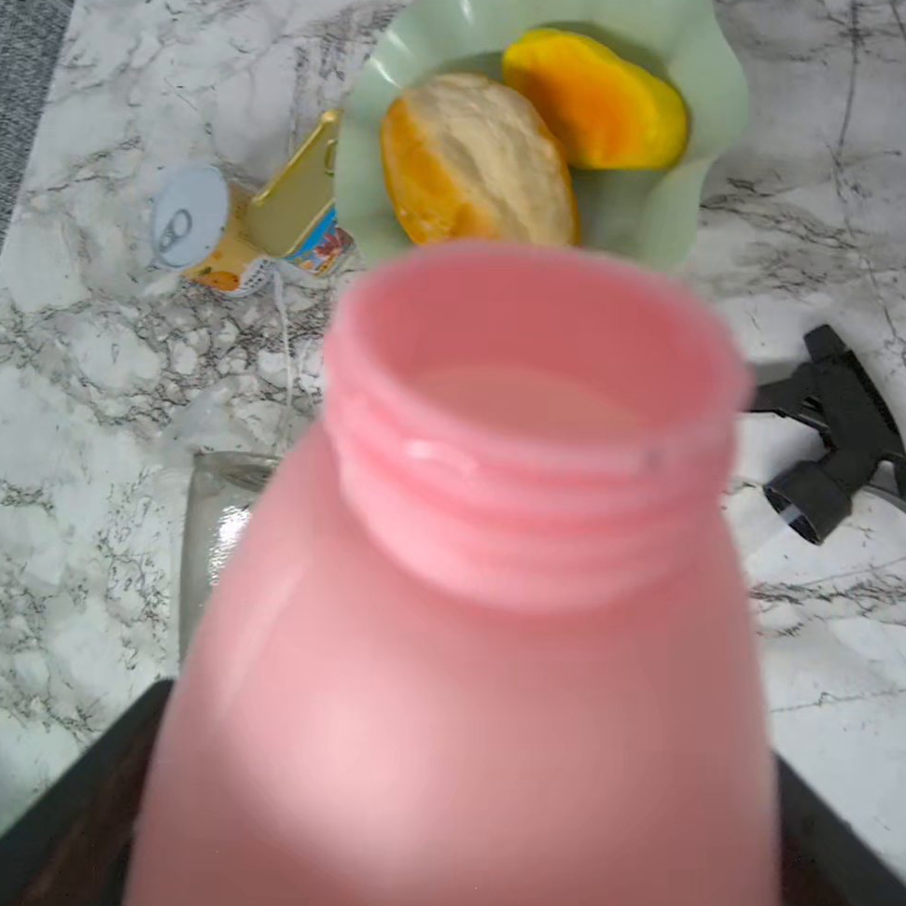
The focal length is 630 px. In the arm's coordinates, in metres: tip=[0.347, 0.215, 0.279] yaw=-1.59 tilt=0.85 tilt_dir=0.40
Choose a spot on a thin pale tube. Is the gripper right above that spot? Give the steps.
Thin pale tube: pixel (286, 350)
Where the gripper would land: (649, 618)
Error right in the picture ~ -0.239 m
Error up in the picture ~ 0.164 m
Picture right, in the arm's axes = (cos(yaw), sin(yaw)) = (cos(-1.59), sin(-1.59)) = (-0.019, -1.000)
Picture up, in the arm's axes = (-sin(yaw), cos(yaw)) = (1.000, -0.019)
Move = error right * picture right + error up * picture up = -0.239 * (-0.019, -1.000) + 0.164 * (1.000, -0.019) = (0.169, 0.236) m
Target = tip + move = (0.347, 0.215) + (0.169, 0.236) = (0.516, 0.451) m
Length of the move = sqrt(0.169**2 + 0.236**2) = 0.290 m
Lined up (within 0.02 m)? 0.290 >= 0.02, so no
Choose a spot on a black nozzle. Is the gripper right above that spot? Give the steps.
Black nozzle: pixel (831, 443)
Where the gripper would land: (649, 618)
Error right in the picture ~ 0.093 m
Error up in the picture ~ 0.078 m
Picture right, in the arm's axes = (cos(yaw), sin(yaw)) = (cos(-1.59), sin(-1.59)) = (-0.019, -1.000)
Picture up, in the arm's axes = (-sin(yaw), cos(yaw)) = (1.000, -0.019)
Move = error right * picture right + error up * picture up = 0.093 * (-0.019, -1.000) + 0.078 * (1.000, -0.019) = (0.076, -0.094) m
Target = tip + move = (0.347, 0.215) + (0.076, -0.094) = (0.423, 0.121) m
Length of the move = sqrt(0.076**2 + (-0.094)**2) = 0.121 m
Lined up (within 0.02 m)? 0.121 >= 0.02, so no
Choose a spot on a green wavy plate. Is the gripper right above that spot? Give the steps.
Green wavy plate: pixel (716, 76)
Where the gripper would land: (649, 618)
Error right in the picture ~ 0.060 m
Error up in the picture ~ 0.245 m
Picture right, in the arm's axes = (cos(yaw), sin(yaw)) = (cos(-1.59), sin(-1.59)) = (-0.019, -1.000)
Picture up, in the arm's axes = (-sin(yaw), cos(yaw)) = (1.000, -0.019)
Move = error right * picture right + error up * picture up = 0.060 * (-0.019, -1.000) + 0.245 * (1.000, -0.019) = (0.244, -0.065) m
Target = tip + move = (0.347, 0.215) + (0.244, -0.065) = (0.591, 0.150) m
Length of the move = sqrt(0.244**2 + (-0.065)**2) = 0.253 m
Lined up (within 0.02 m)? 0.253 >= 0.02, so no
